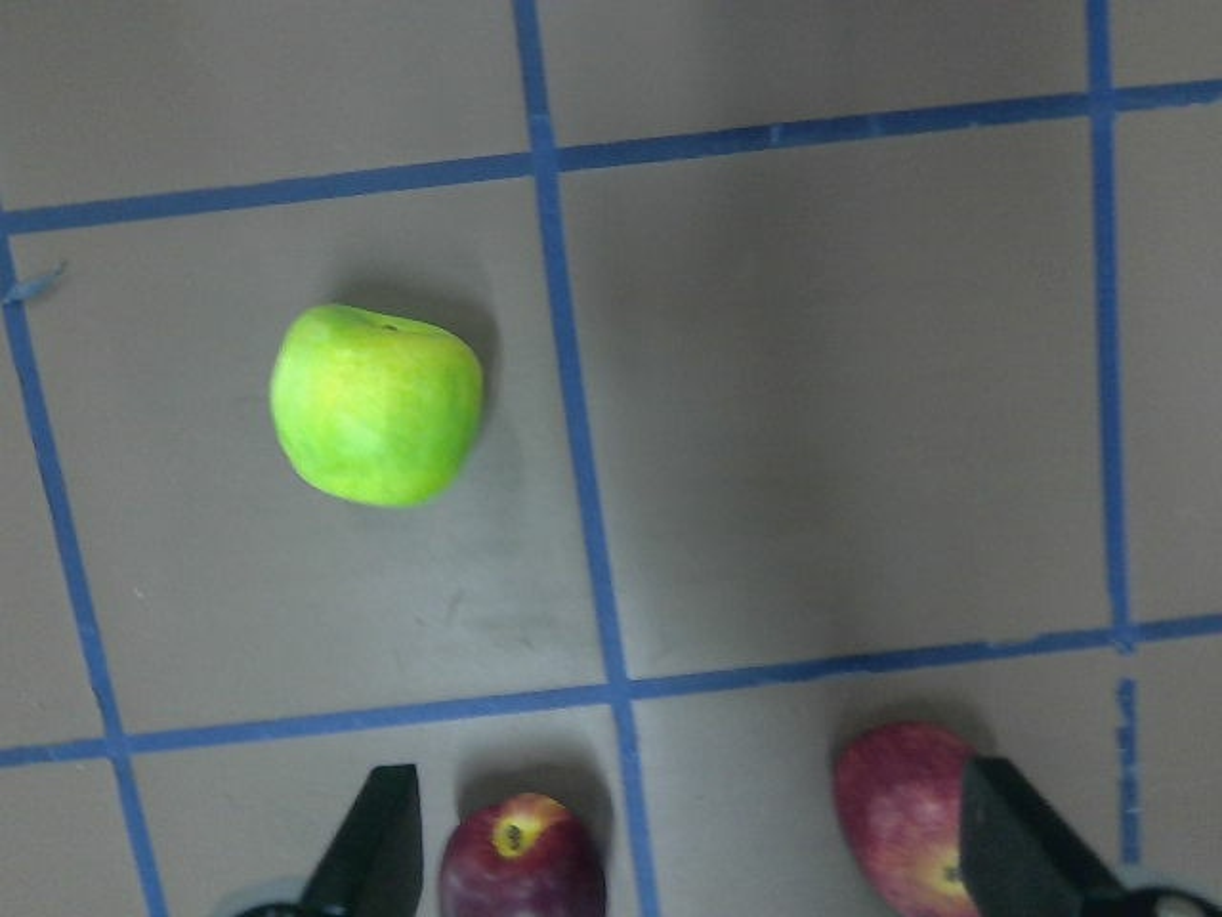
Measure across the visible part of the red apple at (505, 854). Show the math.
Actual size ≈ 6.7 cm
Edge pixels: (443, 854), (596, 854)
Size in the image = 596 - 443 = 153 px
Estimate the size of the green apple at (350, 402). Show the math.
Actual size ≈ 7.9 cm
Edge pixels: (269, 385), (476, 430)
Size in the image = √((476 - 269)² + (430 - 385)²) = 212 px
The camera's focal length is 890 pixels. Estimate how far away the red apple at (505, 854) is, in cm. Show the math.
Depth = focal length · actual size / size in the image = 890 · 6.7 / 153 = 39.0 cm
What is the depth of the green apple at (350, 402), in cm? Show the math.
Depth = focal length · actual size / size in the image = 890 · 7.9 / 212 = 33.2 cm
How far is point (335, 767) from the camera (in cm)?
42.3
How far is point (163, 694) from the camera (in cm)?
41.5
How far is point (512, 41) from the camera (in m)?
0.37
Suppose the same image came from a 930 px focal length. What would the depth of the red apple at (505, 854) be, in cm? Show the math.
Depth = focal length · actual size / size in the image = 930 · 6.7 / 153 = 40.7 cm
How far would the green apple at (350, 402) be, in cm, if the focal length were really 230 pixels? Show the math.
Depth = focal length · actual size / size in the image = 230 · 7.9 / 212 = 8.6 cm
